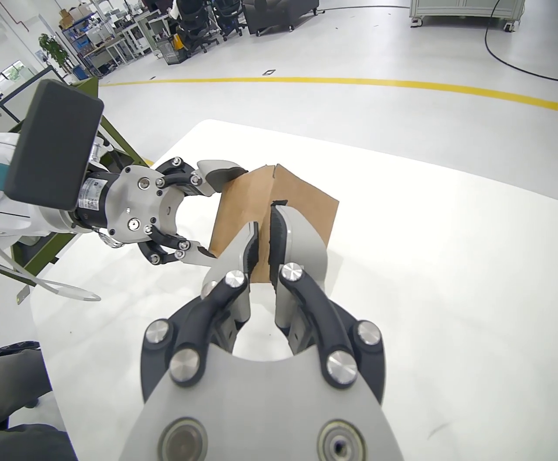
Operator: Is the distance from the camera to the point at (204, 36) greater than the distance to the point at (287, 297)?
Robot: yes
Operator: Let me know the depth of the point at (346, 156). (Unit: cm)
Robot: 34.7 centimeters
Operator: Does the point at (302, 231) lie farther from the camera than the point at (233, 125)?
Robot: no
